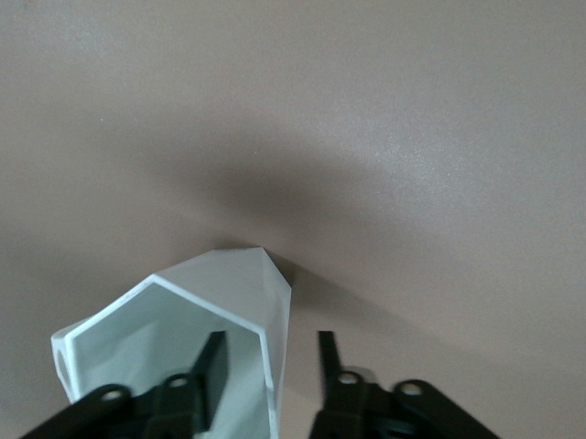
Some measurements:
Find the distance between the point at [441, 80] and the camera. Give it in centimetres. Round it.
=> About 19 centimetres.
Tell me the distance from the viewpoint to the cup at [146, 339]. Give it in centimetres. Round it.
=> Around 16 centimetres.
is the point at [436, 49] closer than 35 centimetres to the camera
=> Yes.
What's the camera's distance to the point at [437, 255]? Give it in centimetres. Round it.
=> Roughly 20 centimetres from the viewpoint.
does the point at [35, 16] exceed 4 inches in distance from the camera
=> Yes.
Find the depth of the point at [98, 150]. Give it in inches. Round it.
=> Roughly 9 inches from the viewpoint.
